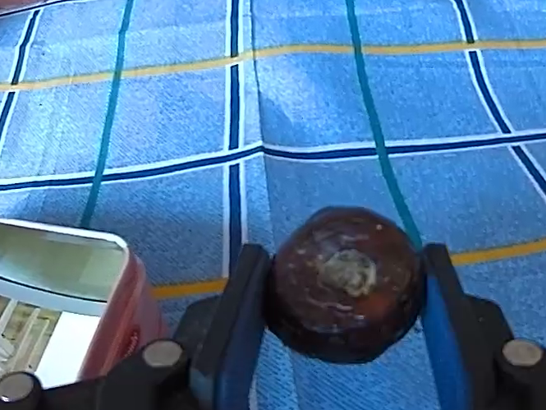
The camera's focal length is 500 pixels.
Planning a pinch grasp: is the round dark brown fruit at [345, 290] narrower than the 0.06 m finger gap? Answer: Yes
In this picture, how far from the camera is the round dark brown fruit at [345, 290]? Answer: 101 mm
